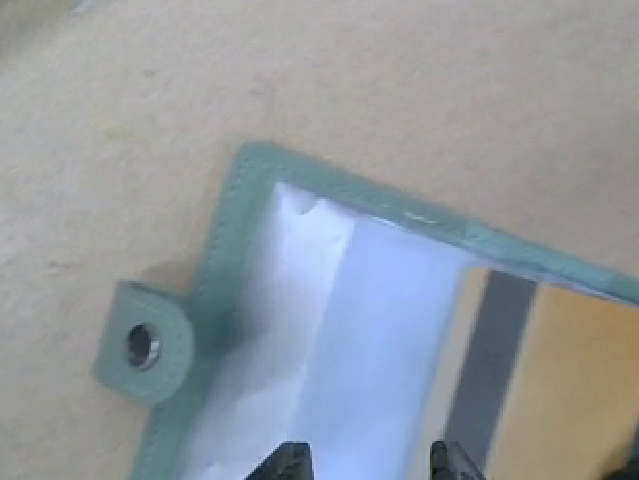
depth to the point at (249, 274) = 19.7 cm.
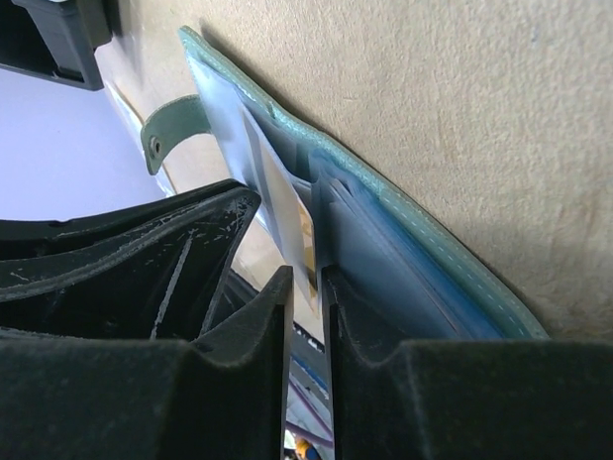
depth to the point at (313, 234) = 13.6 cm.
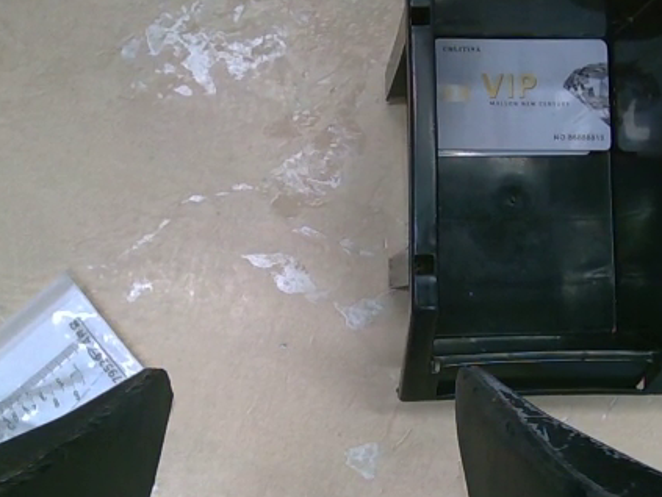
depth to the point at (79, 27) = 30.1 cm.
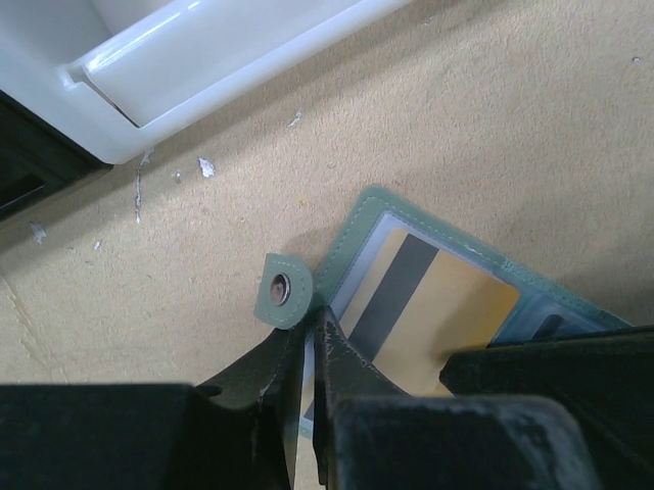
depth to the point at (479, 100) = 13.7 cm.
